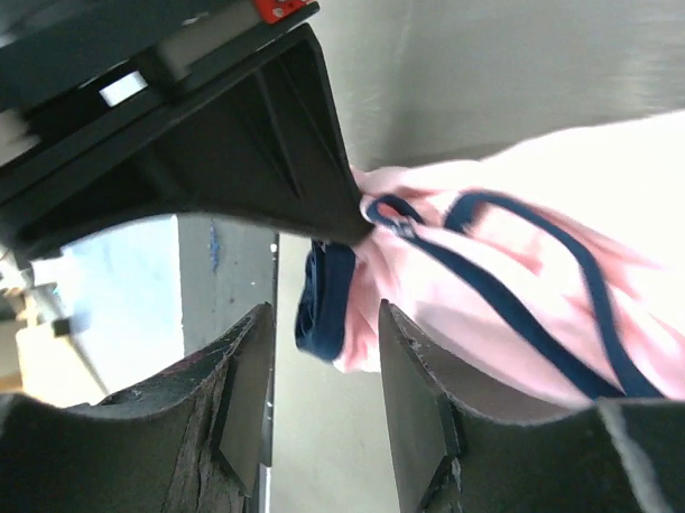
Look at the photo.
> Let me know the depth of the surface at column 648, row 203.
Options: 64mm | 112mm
112mm
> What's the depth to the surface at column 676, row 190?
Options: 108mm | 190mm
108mm
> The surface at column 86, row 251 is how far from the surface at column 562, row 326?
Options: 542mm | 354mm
542mm
